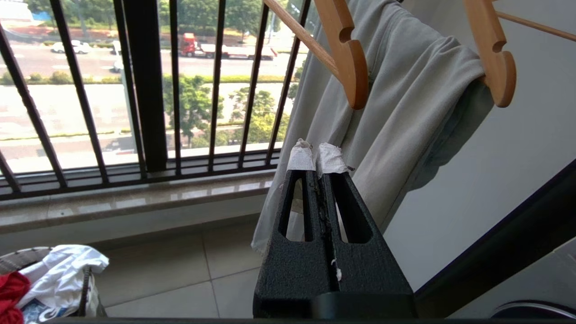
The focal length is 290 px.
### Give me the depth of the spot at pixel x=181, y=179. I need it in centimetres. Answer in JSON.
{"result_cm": 103.5}

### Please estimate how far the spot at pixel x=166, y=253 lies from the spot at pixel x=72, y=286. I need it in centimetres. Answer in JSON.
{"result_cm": 39.7}

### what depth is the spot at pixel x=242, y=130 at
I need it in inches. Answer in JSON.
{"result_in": 42.4}

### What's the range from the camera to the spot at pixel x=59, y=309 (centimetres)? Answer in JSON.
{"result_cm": 62.9}

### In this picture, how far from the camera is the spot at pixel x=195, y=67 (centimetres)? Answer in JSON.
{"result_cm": 85.0}

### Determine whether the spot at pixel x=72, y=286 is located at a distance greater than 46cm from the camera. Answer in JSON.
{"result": true}

